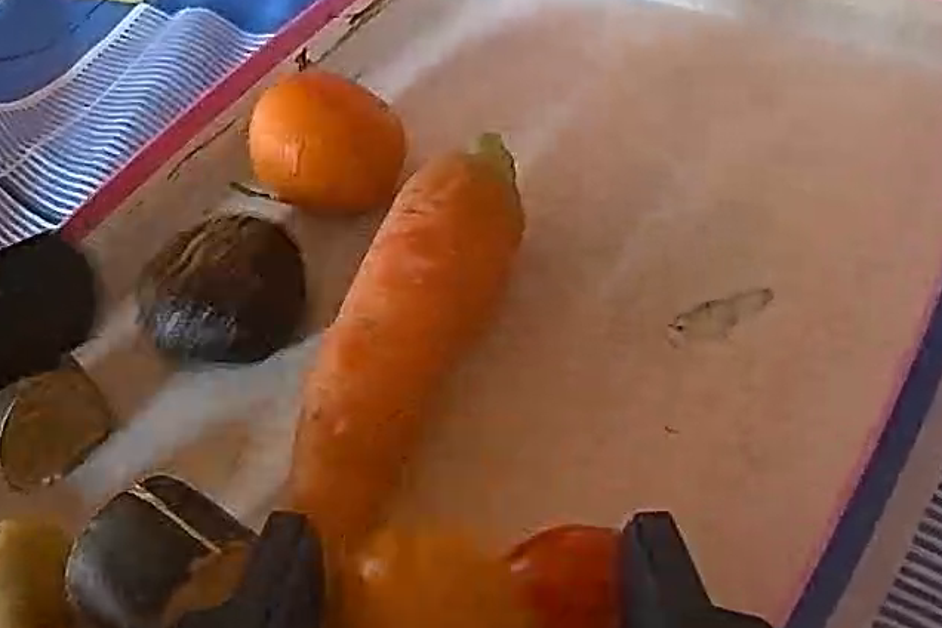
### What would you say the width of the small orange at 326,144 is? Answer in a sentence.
To grasp the small orange at 326,144, the gripper must open about 3.9 cm.

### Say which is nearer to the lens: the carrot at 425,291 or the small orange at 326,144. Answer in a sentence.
Looking at the carrot at 425,291 and the small orange at 326,144, what sits nearer the lens is the carrot.

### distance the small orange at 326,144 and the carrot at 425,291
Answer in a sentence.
The real-world distance between the small orange at 326,144 and the carrot at 425,291 is approximately 5.7 cm.

